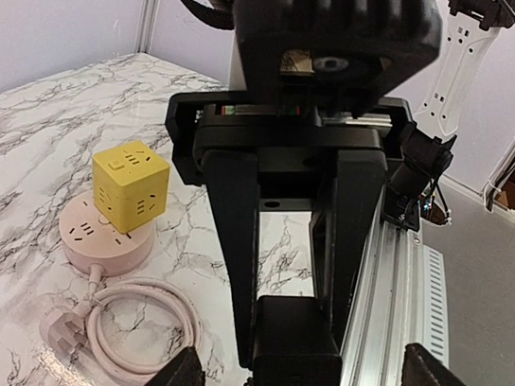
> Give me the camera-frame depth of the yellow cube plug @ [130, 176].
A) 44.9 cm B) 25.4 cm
B
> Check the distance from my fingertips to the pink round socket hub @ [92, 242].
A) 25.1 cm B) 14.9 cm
A
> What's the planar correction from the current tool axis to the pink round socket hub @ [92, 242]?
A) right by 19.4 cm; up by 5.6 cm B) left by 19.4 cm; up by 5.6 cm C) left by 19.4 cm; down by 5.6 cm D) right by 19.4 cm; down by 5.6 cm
C
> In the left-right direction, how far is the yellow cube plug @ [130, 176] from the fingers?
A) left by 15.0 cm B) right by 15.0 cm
A
